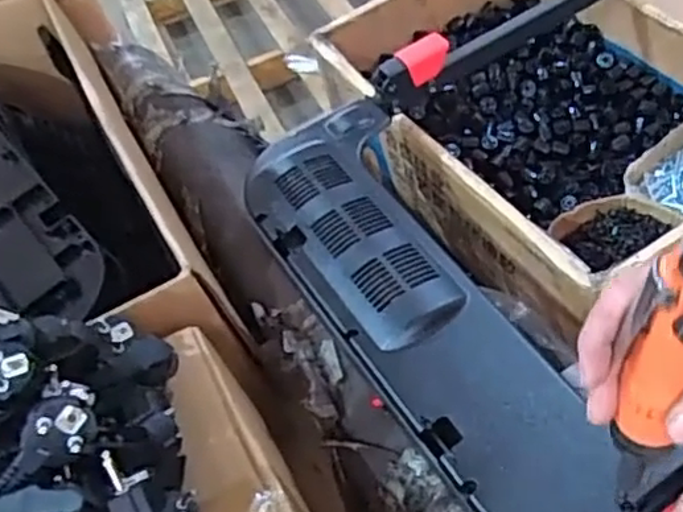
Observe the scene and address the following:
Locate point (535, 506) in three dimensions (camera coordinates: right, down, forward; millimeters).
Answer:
(133, 170, 520)

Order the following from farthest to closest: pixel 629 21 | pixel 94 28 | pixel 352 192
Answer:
pixel 94 28, pixel 629 21, pixel 352 192

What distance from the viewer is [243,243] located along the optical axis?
804mm

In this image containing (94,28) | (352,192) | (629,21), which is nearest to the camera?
(352,192)

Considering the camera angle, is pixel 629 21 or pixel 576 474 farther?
pixel 629 21

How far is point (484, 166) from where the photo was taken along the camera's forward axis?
3.113 feet

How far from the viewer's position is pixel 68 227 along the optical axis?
0.759 m

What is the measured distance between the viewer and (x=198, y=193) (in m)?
0.854

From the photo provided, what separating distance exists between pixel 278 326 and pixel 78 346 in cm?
19.0

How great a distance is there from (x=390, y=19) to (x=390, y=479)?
0.646 meters

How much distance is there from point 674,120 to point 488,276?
0.312 metres

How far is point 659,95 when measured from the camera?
0.935 meters

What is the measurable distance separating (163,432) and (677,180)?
0.647m

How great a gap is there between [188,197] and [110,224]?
0.189 m

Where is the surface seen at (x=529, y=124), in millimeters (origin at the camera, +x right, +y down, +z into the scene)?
(241, -167, 981)

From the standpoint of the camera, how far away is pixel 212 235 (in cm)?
83.7

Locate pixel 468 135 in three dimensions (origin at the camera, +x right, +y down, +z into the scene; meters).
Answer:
(0.163, -0.152, 0.984)

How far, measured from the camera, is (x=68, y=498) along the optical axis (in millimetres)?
409

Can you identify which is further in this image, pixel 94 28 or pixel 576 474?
pixel 94 28

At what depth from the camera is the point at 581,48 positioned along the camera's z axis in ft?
3.272

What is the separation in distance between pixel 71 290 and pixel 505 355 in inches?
14.74

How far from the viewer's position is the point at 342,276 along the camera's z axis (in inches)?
26.04
